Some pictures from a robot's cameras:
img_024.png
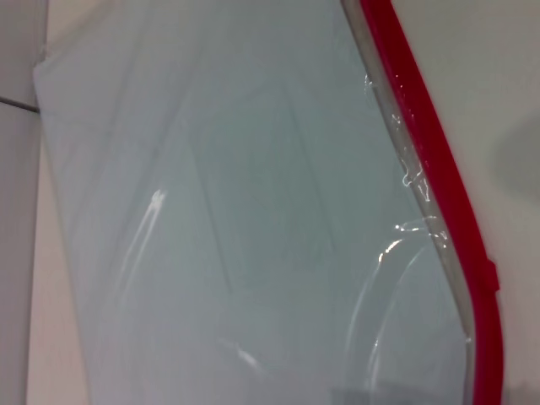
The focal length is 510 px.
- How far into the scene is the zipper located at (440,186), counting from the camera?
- Around 8.5in
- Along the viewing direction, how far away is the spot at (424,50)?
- Around 9.2in
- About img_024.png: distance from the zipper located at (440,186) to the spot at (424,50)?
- Around 2.5in
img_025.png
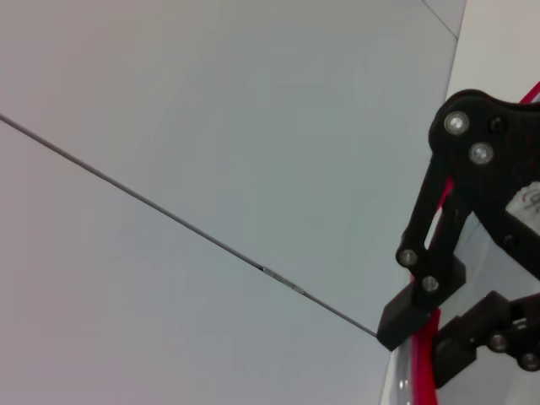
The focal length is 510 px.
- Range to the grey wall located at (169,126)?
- Around 14.9in
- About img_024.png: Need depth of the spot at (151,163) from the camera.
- Around 12.2in
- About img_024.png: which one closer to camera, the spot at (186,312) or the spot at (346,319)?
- The spot at (346,319)
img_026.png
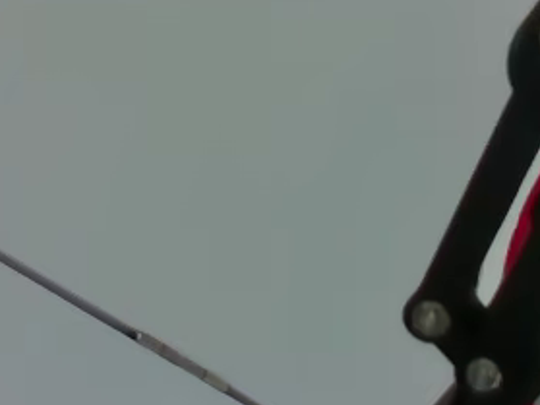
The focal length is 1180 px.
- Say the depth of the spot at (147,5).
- Around 17.1in
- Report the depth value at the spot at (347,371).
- Around 18.9in
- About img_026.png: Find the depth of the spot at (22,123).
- Around 15.3in
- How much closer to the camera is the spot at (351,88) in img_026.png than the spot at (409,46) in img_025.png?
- 3.0in
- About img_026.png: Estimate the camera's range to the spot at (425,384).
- Around 20.1in
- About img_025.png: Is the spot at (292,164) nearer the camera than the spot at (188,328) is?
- No
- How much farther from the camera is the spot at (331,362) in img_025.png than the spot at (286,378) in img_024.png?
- 7.9in
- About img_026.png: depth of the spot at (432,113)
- Around 21.2in
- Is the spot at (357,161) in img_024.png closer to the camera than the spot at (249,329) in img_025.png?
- Yes
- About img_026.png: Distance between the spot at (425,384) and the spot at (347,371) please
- Around 1.8in
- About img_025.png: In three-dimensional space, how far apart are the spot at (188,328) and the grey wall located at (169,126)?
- Around 5.7in
